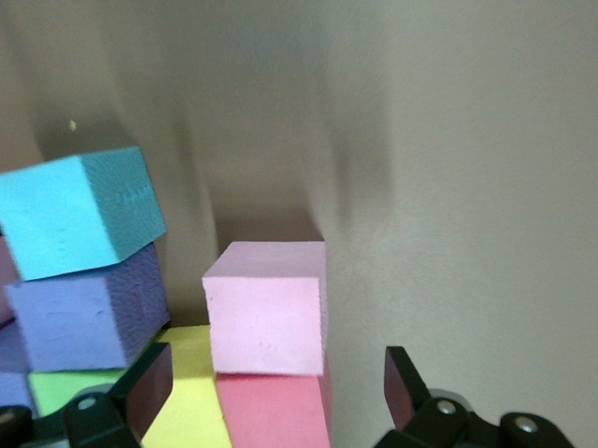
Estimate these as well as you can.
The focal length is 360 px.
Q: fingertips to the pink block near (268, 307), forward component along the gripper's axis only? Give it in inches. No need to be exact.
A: 1 inch
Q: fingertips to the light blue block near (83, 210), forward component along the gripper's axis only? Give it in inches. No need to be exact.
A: 1 inch
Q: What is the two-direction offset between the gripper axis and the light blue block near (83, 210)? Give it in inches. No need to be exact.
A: 4 inches left, 3 inches up
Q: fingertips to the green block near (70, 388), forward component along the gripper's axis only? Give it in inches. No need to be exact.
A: 2 inches
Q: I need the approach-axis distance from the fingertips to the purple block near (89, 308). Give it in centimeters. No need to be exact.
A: 4 centimeters
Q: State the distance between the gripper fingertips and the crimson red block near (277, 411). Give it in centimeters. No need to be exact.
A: 6 centimeters
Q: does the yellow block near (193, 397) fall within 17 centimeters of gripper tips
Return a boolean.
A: true
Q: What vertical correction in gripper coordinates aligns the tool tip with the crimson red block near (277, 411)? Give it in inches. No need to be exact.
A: 2 inches down
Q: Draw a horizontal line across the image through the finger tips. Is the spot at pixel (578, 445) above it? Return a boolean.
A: false
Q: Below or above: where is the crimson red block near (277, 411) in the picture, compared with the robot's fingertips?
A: below
